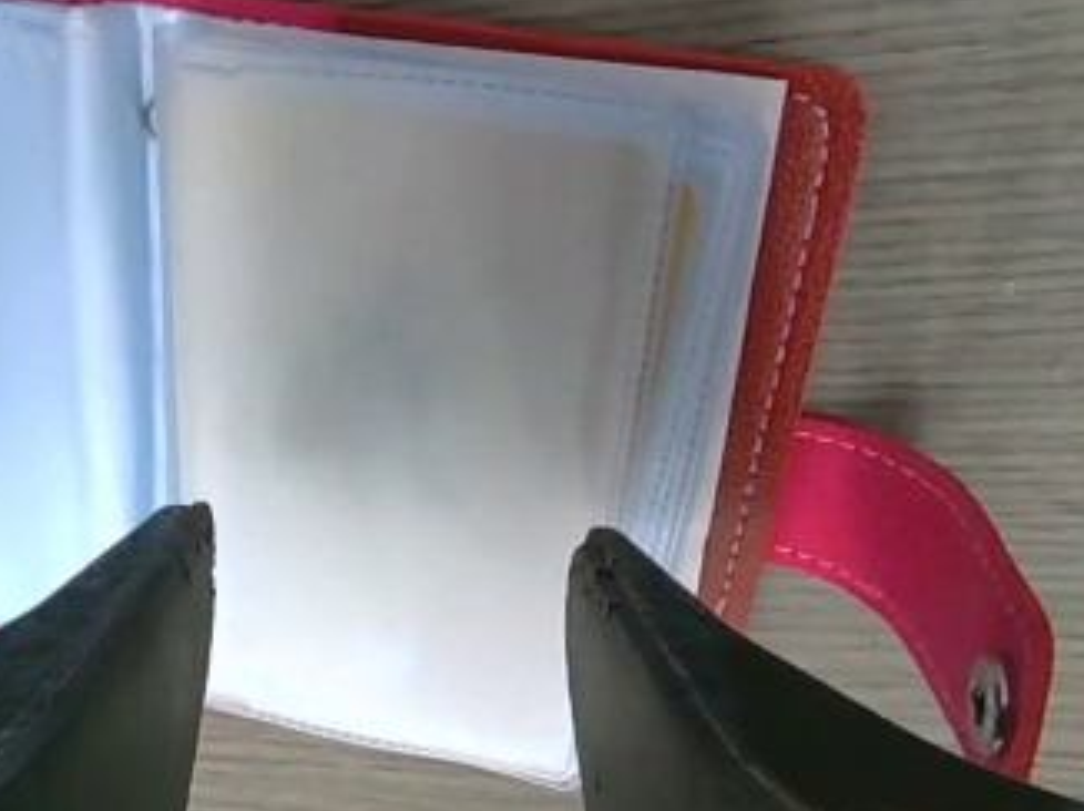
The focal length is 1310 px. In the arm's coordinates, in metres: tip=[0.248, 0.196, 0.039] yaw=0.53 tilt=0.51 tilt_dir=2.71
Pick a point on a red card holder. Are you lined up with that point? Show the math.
Red card holder: at (836, 500)
Going straight down, the gripper lands at: (421, 492)
Gap right in the picture ≈ 0.050 m
Gap up in the picture ≈ 0.003 m
Picture right, in the arm's axes = (cos(yaw), sin(yaw)) = (cos(0.53), sin(0.53)) = (0.863, 0.506)
Picture up, in the arm's axes = (-sin(yaw), cos(yaw)) = (-0.506, 0.863)
Move = gap right * picture right + gap up * picture up = 0.050 * (0.863, 0.506) + 0.003 * (-0.506, 0.863) = (0.042, 0.028) m
New position = tip + move = (0.248, 0.196) + (0.042, 0.028) = (0.290, 0.224) m
Distance to move = sqrt(0.042^2 + 0.028^2) = 0.050 m
Lined up (within 0.02 m)? 0.050 >= 0.02, so no
